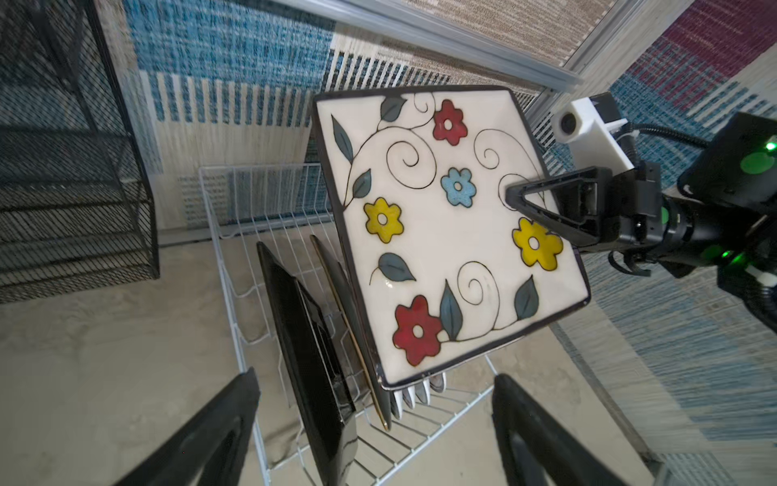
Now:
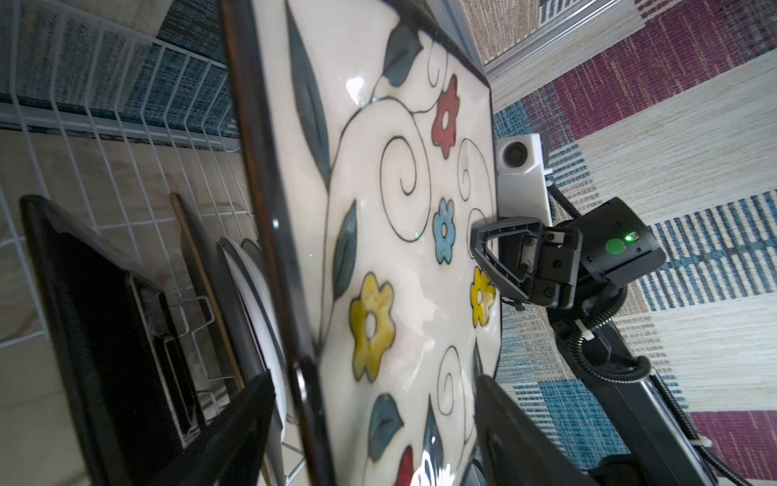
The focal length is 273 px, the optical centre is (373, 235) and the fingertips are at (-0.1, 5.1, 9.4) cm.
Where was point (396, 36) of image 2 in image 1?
[386, 102]
